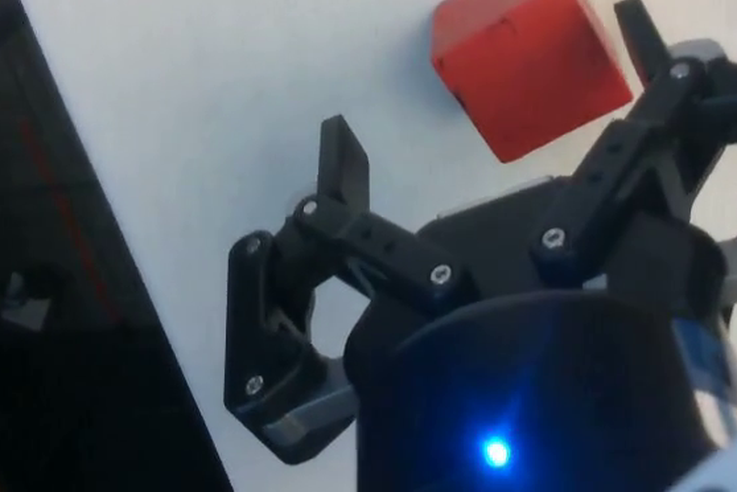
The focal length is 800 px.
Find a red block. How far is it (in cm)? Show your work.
Pixel: (530, 49)
Edge pixels: (453, 94), (594, 15)
Apparent span = sqrt((594 - 453)**2 + (94 - 15)**2) = 162 px
Physical span ~ 5.0 cm
Distance = focal length * physical span / apparent span = 800 * 5.0 / 162 = 24.7 cm
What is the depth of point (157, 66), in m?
0.33
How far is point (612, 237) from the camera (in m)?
0.14
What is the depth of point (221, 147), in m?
0.35
